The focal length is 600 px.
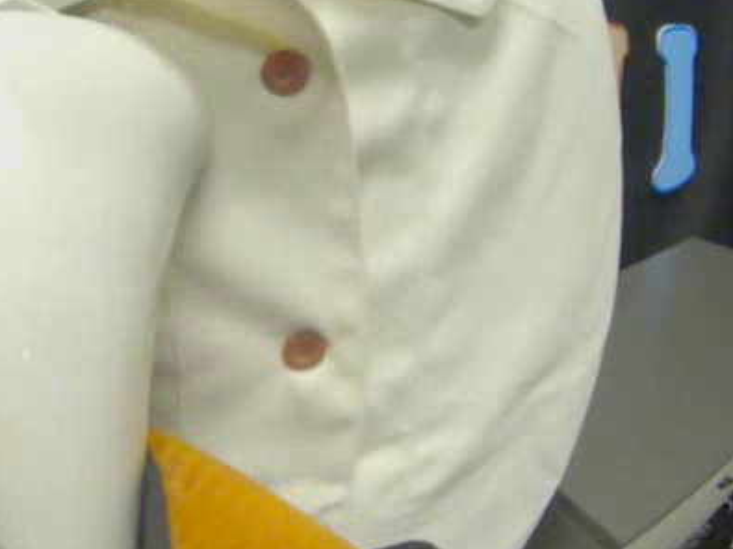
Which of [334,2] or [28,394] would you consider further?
[334,2]

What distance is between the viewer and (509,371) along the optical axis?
24.4 cm

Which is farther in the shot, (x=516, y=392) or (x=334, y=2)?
(x=516, y=392)

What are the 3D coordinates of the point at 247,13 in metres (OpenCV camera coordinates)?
(-0.027, -0.078, 0.142)

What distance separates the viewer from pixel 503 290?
0.228 meters

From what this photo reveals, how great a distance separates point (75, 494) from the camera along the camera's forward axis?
0.320ft

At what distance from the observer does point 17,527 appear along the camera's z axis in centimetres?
9.2

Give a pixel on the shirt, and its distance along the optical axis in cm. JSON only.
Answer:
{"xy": [442, 191], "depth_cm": 20.0}

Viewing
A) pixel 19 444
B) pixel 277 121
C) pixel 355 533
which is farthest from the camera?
pixel 355 533

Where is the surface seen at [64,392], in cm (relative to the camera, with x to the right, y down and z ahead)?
(-5.2, 2.6, 9.6)

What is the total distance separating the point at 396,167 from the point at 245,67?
0.196 ft

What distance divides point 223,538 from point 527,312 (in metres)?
0.172

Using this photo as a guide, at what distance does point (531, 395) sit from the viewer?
26.2cm

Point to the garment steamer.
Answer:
[25, 266]

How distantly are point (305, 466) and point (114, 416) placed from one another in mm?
112

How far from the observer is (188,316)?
0.169m

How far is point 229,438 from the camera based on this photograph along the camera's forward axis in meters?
0.189

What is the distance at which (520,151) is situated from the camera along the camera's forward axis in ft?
0.712

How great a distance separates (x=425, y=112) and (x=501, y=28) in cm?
5.5
